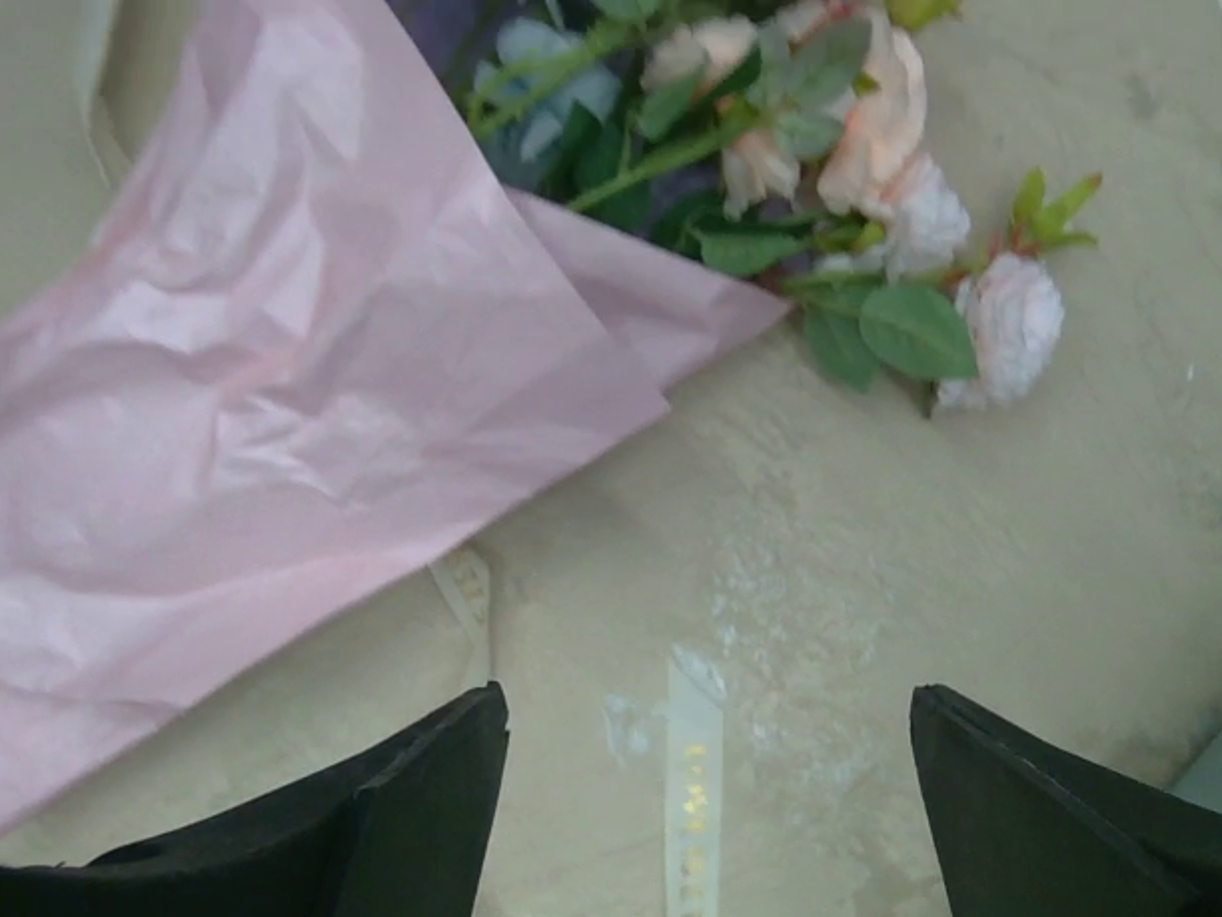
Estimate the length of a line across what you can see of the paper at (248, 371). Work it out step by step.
Physical size: about 16.9 cm
Edges: (126, 180), (384, 584)
Size in the image = sqrt((384 - 126)^2 + (584 - 180)^2) = 479 px
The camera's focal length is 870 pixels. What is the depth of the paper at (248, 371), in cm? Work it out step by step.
Depth = focal length * physical size / size in the image = 870 * 16.9 / 479 = 30.7 cm
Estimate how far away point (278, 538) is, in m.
0.308
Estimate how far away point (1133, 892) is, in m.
0.070
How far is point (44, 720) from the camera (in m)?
0.336
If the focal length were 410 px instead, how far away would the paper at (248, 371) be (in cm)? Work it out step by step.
Depth = focal length * physical size / size in the image = 410 * 16.9 / 479 = 14.5 cm
